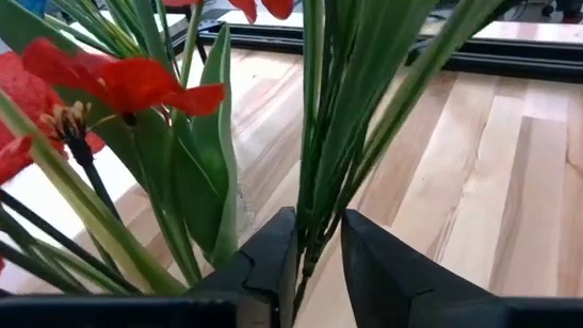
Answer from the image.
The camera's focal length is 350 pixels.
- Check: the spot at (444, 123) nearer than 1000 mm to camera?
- yes
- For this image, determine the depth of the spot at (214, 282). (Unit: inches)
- 2.4 in
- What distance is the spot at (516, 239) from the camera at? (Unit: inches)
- 11.8 in
